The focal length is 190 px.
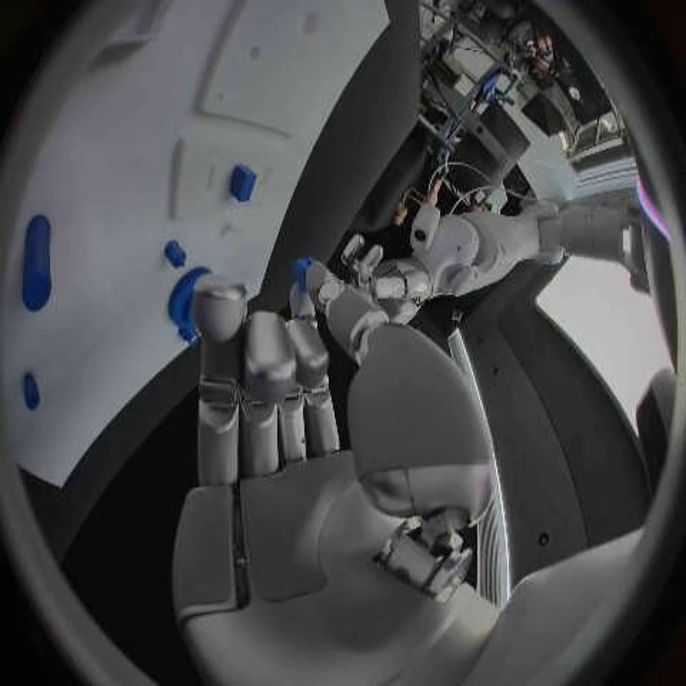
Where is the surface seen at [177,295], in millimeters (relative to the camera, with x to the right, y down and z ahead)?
(-156, -37, 147)

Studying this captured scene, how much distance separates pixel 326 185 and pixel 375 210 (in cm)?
118.8

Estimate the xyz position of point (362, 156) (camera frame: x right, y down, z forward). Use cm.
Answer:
(4.9, -31.1, 33.0)

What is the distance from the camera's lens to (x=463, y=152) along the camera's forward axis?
2.516ft

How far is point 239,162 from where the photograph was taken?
12.1 centimetres

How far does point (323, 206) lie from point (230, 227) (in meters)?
0.240

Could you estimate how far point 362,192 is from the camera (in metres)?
0.505

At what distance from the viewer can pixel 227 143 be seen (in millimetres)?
100

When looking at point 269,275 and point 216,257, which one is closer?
point 216,257

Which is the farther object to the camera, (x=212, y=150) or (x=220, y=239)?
(x=220, y=239)

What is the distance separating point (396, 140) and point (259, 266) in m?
0.463

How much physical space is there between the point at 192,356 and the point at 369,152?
0.470m

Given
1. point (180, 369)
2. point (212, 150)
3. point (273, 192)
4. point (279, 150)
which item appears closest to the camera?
point (212, 150)

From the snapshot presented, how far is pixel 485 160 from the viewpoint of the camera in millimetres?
703

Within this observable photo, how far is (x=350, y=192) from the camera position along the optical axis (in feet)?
1.414

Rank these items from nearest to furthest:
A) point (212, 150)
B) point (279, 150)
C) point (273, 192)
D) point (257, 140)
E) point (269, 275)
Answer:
point (212, 150), point (257, 140), point (279, 150), point (273, 192), point (269, 275)

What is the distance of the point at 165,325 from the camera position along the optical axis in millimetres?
159

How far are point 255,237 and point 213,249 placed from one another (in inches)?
2.75

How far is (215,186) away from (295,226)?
21.2 cm

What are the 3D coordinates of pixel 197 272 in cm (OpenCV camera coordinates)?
(-14.3, -5.7, 16.0)

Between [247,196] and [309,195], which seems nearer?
[247,196]

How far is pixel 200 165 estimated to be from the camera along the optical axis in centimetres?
9.3

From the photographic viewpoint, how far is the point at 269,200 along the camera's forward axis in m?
0.201
